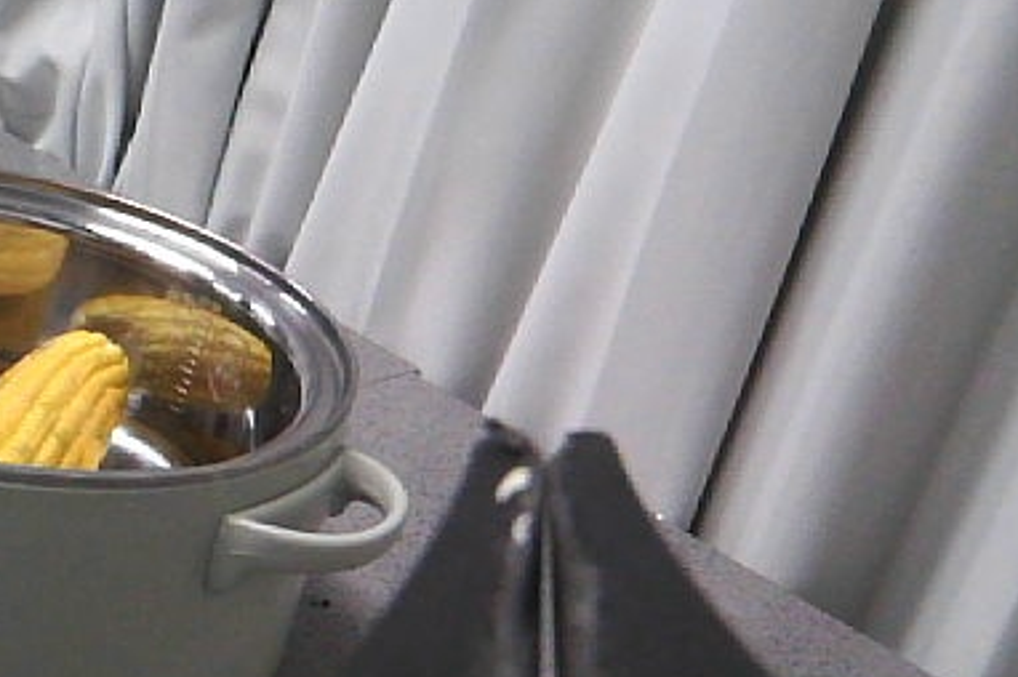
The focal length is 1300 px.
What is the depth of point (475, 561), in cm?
9.1
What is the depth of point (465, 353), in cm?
84.8
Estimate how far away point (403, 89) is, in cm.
83.7
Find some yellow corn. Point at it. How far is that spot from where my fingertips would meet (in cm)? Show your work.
Where the fingertips would meet: at (551, 524), depth ≈ 11.7 cm
Yellow corn: at (198, 358), depth ≈ 54.0 cm
Ahead = object depth - fingertip depth = 54.0 - 11.7 = 42.3 cm
Right of the fingertips ≈ -14.3 cm
Down from the fingertips ≈ 4.6 cm
Straight-line distance = sqrt(ahead^2 + right^2 + down^2) = sqrt(42.3^2 + (-14.3)^2 + 4.6^2) = 44.9 cm
